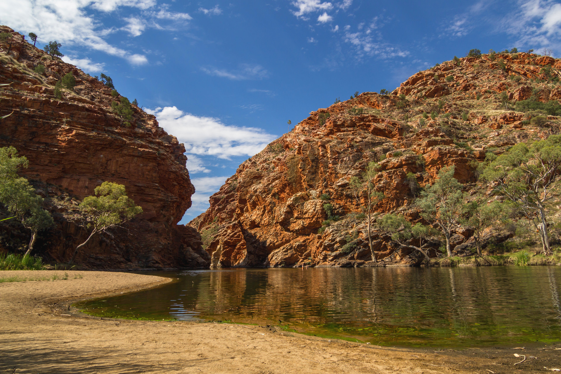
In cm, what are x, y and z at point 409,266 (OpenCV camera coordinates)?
(2091, 1295, 4550)

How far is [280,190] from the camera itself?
76.6m

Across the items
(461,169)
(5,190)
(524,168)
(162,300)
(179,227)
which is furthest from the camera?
(179,227)

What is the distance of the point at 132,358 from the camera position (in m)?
5.33

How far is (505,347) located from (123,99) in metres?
78.0

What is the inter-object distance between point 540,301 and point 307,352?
11679mm

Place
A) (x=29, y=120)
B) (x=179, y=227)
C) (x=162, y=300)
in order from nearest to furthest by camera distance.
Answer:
(x=162, y=300) < (x=29, y=120) < (x=179, y=227)

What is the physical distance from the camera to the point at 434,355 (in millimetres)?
6188

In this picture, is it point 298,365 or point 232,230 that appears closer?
point 298,365

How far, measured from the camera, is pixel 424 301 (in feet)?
43.0

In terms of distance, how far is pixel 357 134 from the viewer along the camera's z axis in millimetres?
76000

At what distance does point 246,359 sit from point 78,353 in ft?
10.7

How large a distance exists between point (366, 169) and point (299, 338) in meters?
62.9

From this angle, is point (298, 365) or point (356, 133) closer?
point (298, 365)

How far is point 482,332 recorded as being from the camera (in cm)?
791

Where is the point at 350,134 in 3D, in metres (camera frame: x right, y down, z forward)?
(19.02, -14.34, 76.31)

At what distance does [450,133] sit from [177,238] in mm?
72218

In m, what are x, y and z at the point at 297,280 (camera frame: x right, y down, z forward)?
(1.62, 9.19, 27.62)

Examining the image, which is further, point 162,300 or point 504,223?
point 504,223

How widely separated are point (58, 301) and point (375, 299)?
1588cm

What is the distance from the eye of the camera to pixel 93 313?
11.5 metres

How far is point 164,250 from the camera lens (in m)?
58.0

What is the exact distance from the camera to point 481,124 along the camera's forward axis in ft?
247
